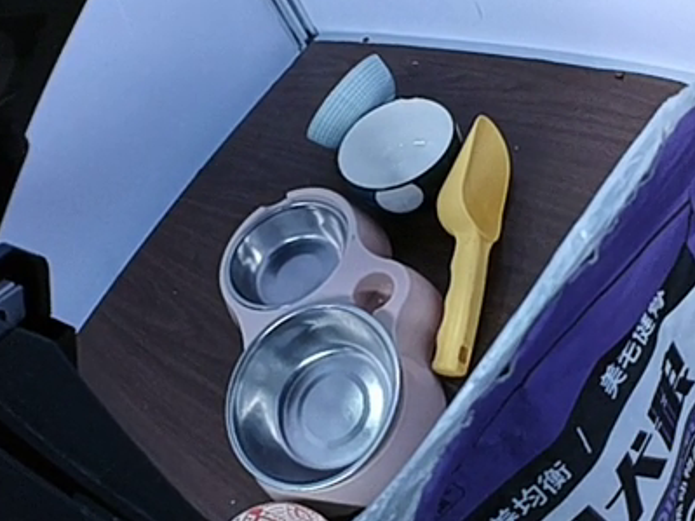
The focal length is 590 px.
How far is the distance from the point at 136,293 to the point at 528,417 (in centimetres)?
60.5

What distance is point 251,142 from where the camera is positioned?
72.2 cm

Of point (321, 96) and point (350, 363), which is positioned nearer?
point (350, 363)

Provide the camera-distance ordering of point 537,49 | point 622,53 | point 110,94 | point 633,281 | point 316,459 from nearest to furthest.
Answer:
point 633,281
point 316,459
point 622,53
point 537,49
point 110,94

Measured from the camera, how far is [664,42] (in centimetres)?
50.3

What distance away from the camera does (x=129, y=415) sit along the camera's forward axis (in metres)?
0.549

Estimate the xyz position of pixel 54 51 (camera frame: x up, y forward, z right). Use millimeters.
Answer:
(26, 64, -36)

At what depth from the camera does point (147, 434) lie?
1.724 feet

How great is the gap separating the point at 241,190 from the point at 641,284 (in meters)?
0.586

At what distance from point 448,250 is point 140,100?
454mm

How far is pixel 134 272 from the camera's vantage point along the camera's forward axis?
673 millimetres

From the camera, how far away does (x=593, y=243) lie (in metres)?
0.099

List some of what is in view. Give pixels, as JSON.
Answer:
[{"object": "bag", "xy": [629, 434]}]

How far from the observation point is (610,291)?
114 millimetres

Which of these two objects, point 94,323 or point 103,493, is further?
point 94,323

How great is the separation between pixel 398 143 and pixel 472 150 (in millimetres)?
72

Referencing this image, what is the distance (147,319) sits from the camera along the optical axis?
615 millimetres

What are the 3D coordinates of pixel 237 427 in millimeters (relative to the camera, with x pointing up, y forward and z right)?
(-124, 424, -82)
